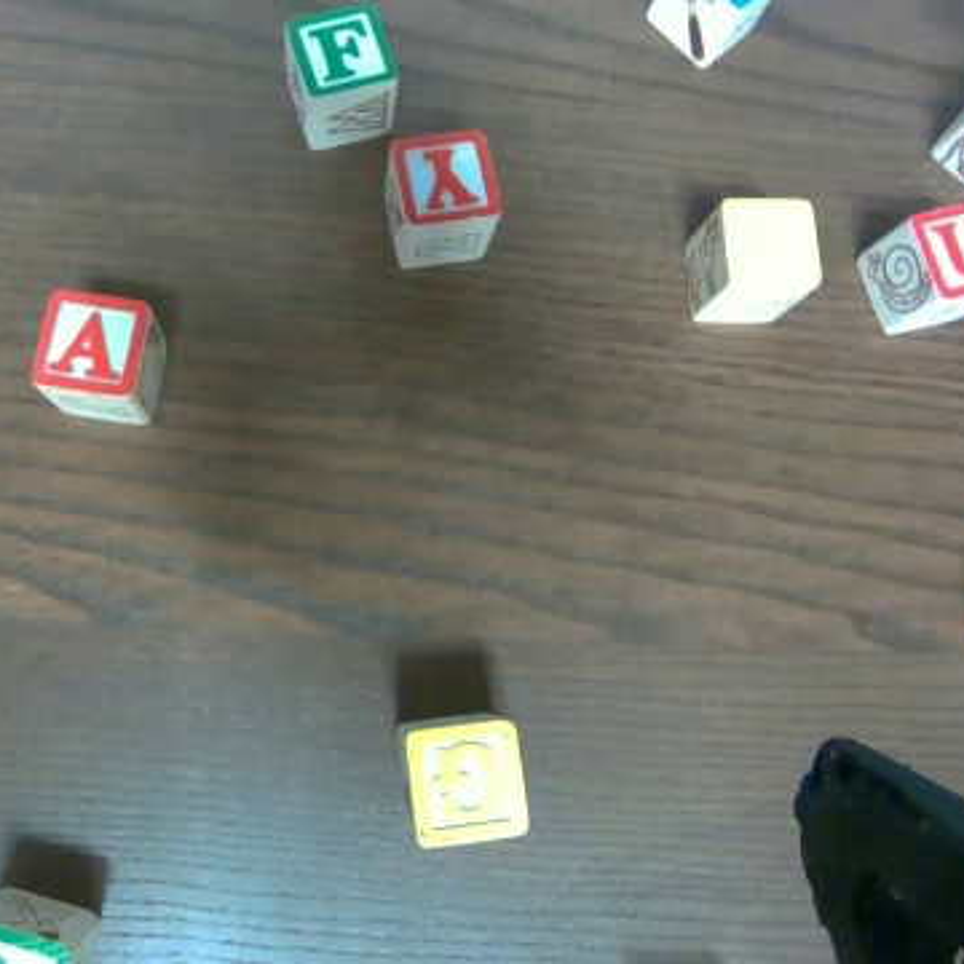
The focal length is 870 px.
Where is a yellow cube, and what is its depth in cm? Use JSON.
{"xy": [456, 751], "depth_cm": 23.3}
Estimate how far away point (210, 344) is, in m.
0.284
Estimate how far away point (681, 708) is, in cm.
26.8
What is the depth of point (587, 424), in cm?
28.5
